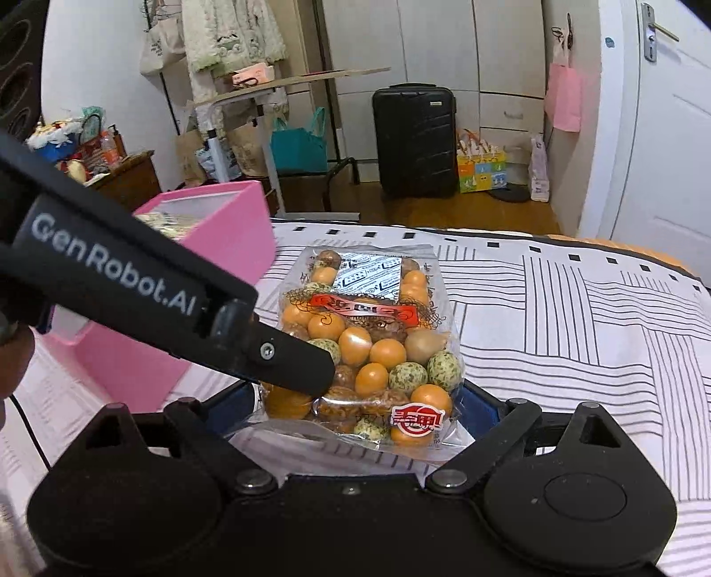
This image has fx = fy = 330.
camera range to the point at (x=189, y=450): 66 millimetres
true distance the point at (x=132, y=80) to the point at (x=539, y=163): 2164 millimetres
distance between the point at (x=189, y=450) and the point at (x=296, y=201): 1513 millimetres
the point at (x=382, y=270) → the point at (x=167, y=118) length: 2025 millimetres
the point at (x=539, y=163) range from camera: 1301 millimetres
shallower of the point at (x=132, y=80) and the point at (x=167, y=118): the point at (x=132, y=80)
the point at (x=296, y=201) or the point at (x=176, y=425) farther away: the point at (x=296, y=201)
